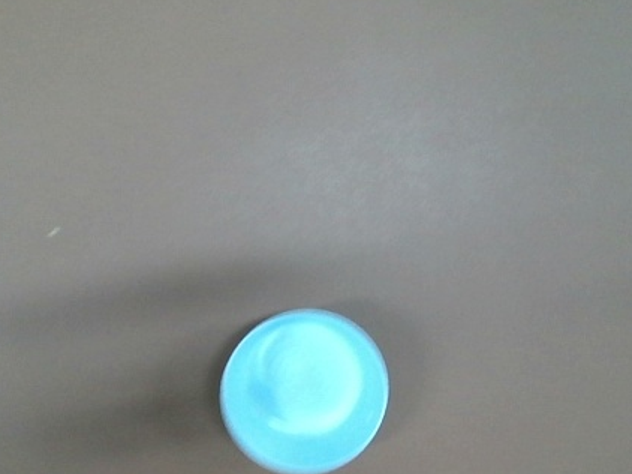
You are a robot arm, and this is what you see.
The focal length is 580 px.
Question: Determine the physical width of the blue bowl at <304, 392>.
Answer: roughly 0.131 m

